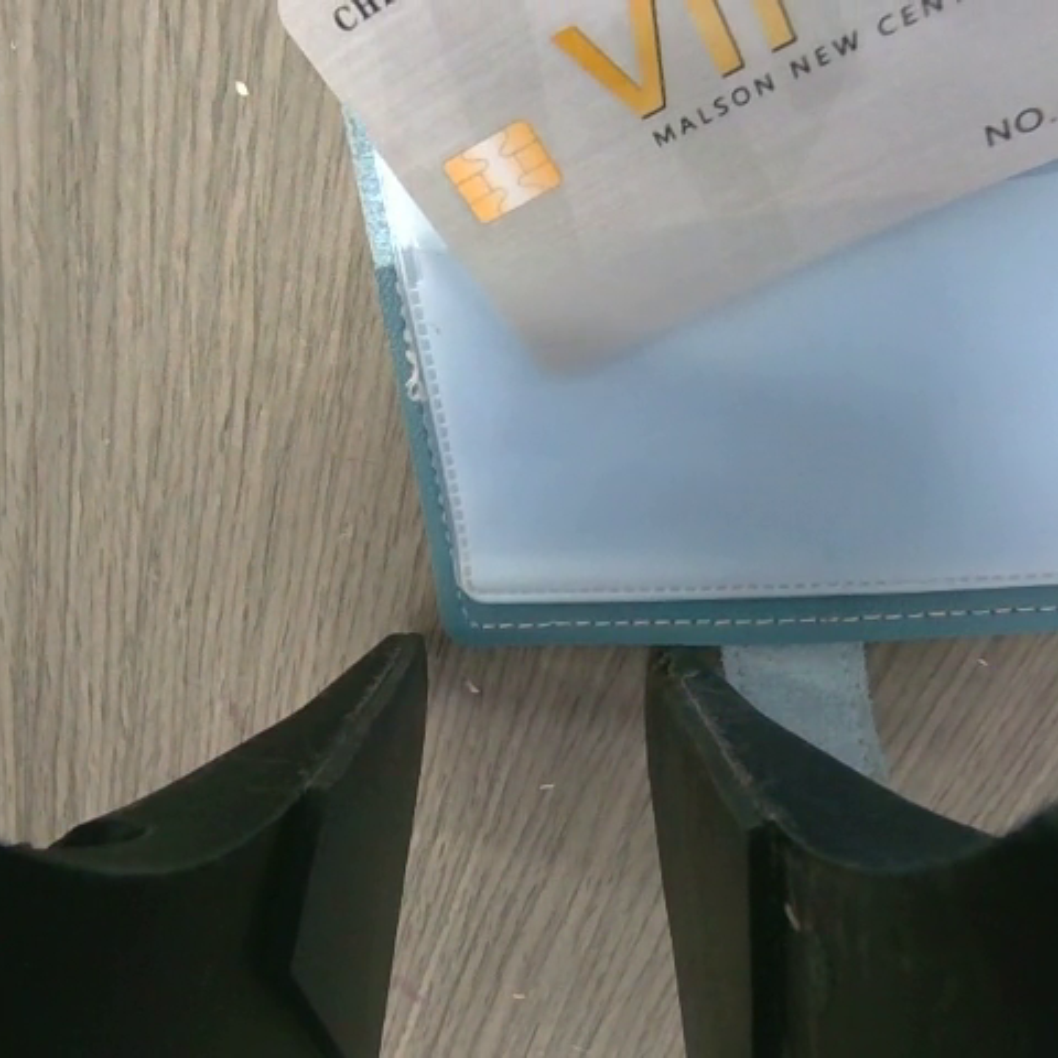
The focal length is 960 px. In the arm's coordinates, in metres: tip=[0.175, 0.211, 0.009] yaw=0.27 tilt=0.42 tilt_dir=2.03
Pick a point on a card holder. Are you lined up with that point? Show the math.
Card holder: pixel (887, 461)
Spot straight below the gripper: (530, 647)
Offset right in the image ≈ 0.047 m
Offset up in the image ≈ 0.038 m
Image right, in the arm's axes = (cos(yaw), sin(yaw)) = (cos(0.27), sin(0.27)) = (0.964, 0.267)
Image up, in the arm's axes = (-sin(yaw), cos(yaw)) = (-0.267, 0.964)
Move = offset right · image right + offset up · image up = 0.047 · (0.964, 0.267) + 0.038 · (-0.267, 0.964) = (0.035, 0.049) m
Target = tip + move = (0.175, 0.211) + (0.035, 0.049) = (0.210, 0.260) m
Distance to move = √(0.035² + 0.049²) = 0.060 m
Lined up (within 0.02 m)? 0.060 ≥ 0.02, so no
